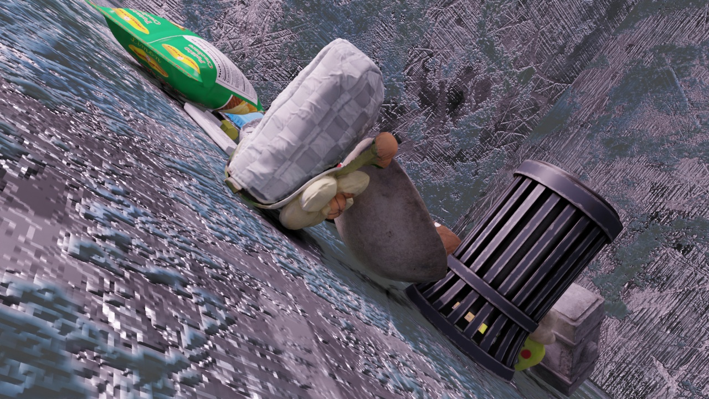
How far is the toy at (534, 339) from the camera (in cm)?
70.1
